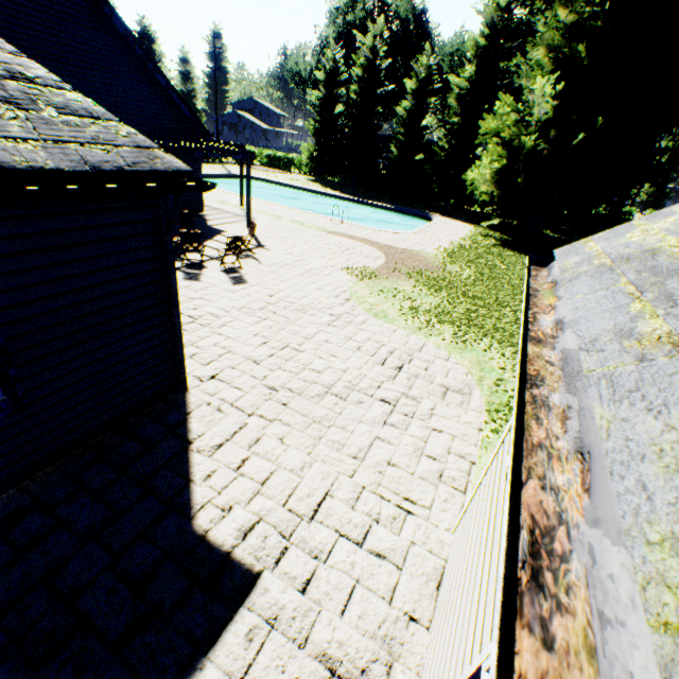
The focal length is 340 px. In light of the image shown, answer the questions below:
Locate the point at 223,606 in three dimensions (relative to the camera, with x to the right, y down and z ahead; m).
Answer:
(-1.14, 2.62, 3.34)

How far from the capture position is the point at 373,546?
4.04 meters

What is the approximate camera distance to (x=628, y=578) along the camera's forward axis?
736 mm

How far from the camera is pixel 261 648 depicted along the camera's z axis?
3104 millimetres

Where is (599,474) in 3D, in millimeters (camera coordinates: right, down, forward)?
(768, 399, 1001)

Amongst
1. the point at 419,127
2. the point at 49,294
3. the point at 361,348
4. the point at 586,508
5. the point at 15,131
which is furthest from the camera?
the point at 419,127

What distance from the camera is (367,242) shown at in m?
16.9

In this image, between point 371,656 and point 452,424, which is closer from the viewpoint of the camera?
point 371,656

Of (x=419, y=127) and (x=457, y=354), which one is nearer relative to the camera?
(x=457, y=354)

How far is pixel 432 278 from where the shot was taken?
1331 cm

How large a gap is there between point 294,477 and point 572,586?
169 inches

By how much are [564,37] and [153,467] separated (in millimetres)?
27942

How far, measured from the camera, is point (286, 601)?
11.3ft

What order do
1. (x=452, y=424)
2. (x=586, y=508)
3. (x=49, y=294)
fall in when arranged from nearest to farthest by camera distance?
(x=586, y=508), (x=49, y=294), (x=452, y=424)

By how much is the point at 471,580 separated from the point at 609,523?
2336 millimetres

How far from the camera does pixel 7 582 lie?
3250 millimetres

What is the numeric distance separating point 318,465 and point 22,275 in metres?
4.09

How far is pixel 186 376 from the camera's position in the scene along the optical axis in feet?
18.9

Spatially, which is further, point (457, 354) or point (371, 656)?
point (457, 354)

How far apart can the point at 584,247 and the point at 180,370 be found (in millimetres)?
5627

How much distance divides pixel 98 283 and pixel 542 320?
465 centimetres

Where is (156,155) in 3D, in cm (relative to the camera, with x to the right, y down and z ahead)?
(-220, -222, 409)

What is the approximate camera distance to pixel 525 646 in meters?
0.68
